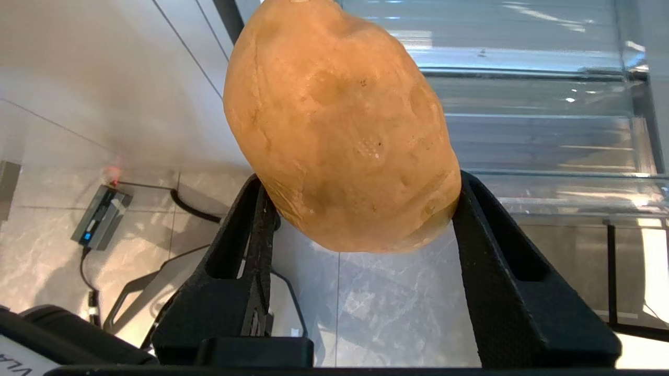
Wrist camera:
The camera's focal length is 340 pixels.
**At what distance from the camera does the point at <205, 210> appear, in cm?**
The camera is 122.9 cm from the point at <205, 210>.

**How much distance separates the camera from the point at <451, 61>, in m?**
Maybe 0.455 m.

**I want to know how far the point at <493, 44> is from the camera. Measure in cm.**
Around 43.7 cm.

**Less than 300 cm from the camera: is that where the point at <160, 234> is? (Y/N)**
Y

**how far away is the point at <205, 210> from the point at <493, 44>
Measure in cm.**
~108.0 cm

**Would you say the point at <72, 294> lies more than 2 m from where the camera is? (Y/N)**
N

